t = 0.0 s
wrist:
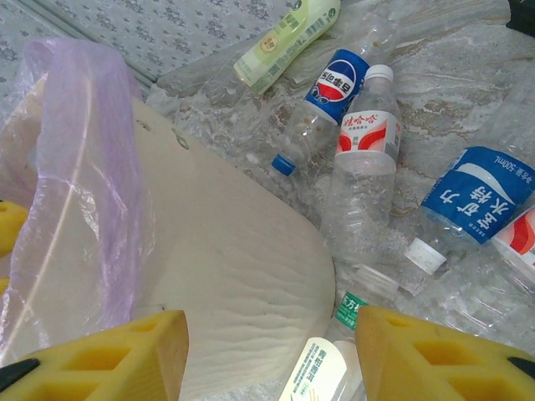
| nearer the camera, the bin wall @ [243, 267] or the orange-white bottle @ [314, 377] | the bin wall |
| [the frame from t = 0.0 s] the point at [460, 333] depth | 72 mm |
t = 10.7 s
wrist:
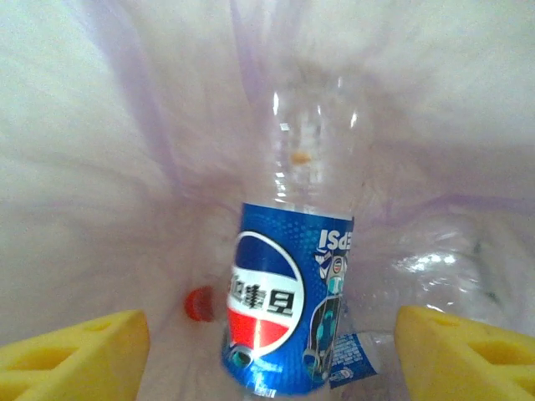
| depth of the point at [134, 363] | 86 mm |
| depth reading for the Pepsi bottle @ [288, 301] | 134 mm |
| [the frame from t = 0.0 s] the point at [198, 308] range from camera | 202 mm |
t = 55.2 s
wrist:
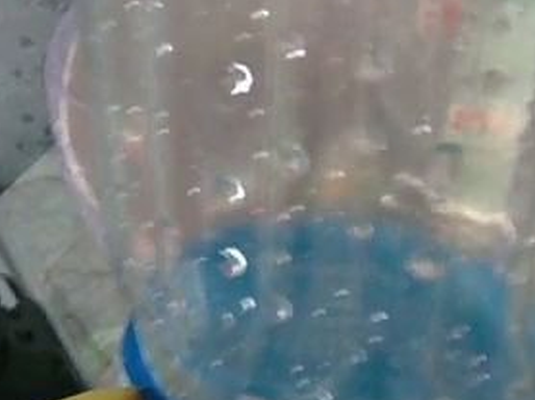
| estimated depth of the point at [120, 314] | 640 mm |
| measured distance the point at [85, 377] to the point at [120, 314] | 54 mm |
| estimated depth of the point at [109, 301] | 656 mm |
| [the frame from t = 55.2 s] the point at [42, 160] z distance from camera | 820 mm |
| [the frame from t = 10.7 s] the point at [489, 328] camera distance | 75 mm |
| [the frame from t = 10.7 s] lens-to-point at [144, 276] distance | 235 mm |
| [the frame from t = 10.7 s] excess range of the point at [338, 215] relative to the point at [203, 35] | 20 mm |
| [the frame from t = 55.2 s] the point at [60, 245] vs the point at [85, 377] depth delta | 106 mm |
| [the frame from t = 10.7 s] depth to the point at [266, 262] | 137 mm |
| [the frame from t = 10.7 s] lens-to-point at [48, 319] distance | 154 mm |
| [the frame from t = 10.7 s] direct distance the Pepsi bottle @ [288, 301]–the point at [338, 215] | 42 mm |
